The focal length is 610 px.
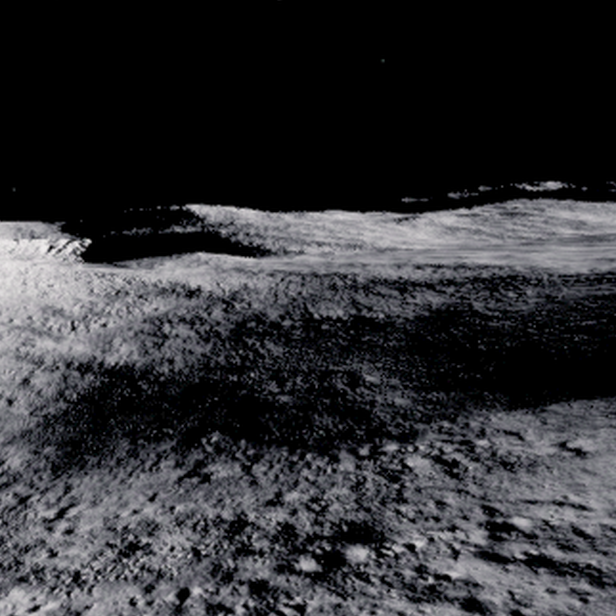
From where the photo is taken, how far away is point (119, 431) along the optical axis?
146 feet

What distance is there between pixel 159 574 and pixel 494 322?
1511 inches

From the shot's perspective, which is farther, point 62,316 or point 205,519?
point 62,316

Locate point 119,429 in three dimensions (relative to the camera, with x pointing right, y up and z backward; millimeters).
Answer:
(-12689, -8006, -44958)

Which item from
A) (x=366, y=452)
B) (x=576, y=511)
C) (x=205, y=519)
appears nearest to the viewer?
(x=576, y=511)

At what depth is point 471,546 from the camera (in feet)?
53.5

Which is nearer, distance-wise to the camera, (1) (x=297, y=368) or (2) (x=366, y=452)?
(2) (x=366, y=452)

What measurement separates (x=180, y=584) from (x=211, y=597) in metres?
1.86

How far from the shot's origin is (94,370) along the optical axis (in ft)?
192

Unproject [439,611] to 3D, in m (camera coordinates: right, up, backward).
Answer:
(2.69, -5.93, -12.93)

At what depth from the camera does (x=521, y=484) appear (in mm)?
20608

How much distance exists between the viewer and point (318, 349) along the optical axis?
181ft

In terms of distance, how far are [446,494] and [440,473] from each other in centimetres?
285

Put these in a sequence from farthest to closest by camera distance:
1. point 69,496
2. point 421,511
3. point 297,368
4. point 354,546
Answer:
1. point 297,368
2. point 69,496
3. point 421,511
4. point 354,546

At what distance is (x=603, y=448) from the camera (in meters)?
22.3

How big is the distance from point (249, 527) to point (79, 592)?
18.9 ft

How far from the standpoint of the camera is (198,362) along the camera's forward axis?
190 ft

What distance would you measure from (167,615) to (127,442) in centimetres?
2688

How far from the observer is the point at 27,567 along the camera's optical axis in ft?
75.1

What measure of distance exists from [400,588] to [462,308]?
47.6 metres

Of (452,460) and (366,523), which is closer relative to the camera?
(366,523)

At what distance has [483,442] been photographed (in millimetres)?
27477

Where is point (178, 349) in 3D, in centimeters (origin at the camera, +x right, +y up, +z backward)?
(-1230, -362, -6233)
